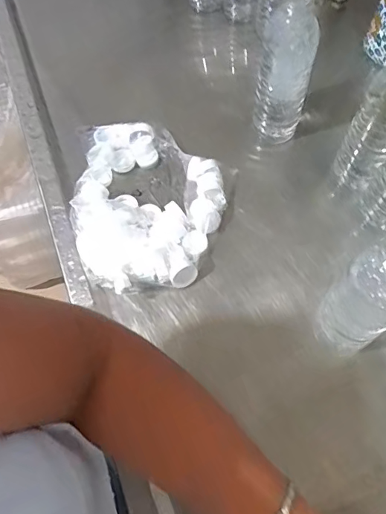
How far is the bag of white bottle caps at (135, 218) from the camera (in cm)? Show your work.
Edge pixels: (140, 122), (140, 288)
Actual span ≈ 20.0 cm
Span in the image = 288 − 122 = 166 px
Focal length ≈ 460 px
Depth = focal length × actual span ÷ span in the image = 460 × 20.0 ÷ 166 = 55.4 cm
